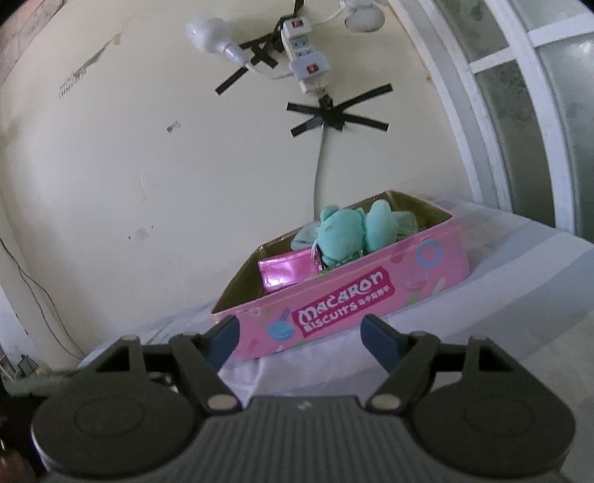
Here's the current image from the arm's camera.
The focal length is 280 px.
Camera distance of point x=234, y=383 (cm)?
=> 28.4
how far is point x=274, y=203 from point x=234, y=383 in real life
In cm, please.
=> 37.9
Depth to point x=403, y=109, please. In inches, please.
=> 20.1
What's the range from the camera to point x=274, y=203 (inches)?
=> 22.3
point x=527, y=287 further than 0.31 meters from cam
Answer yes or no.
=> No.
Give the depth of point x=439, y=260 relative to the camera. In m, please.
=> 0.266
